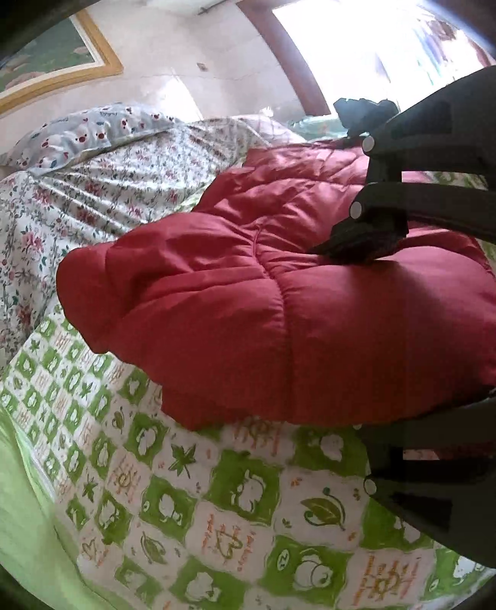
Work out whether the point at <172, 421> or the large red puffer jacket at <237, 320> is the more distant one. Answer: the point at <172, 421>
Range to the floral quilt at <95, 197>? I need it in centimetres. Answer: 40.6 centimetres
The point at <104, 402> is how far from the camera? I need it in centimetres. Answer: 21.2 centimetres
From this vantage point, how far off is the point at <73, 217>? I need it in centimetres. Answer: 36.2 centimetres
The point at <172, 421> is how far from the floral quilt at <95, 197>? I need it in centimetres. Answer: 52.2 centimetres
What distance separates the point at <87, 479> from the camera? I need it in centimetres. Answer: 14.1 centimetres
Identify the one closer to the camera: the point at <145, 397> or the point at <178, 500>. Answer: the point at <178, 500>
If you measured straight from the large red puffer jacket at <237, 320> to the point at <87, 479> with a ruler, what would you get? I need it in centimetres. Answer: 22.1 centimetres
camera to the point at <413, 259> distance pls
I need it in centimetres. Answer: 8.0 centimetres
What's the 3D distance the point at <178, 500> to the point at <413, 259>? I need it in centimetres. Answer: 19.0 centimetres
